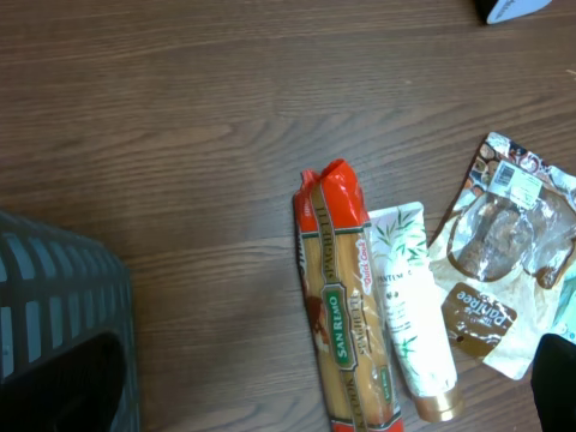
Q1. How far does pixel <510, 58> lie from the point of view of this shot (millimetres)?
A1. 433 millimetres, roughly.

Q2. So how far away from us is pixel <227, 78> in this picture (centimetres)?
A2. Somewhere near 41 centimetres.

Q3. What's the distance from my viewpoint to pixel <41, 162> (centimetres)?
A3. That's 40 centimetres.

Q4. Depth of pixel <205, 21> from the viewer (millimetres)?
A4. I'd say 416 millimetres.

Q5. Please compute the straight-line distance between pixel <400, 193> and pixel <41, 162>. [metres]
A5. They're about 0.36 metres apart.

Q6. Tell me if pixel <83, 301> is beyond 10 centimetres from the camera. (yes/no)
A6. Yes

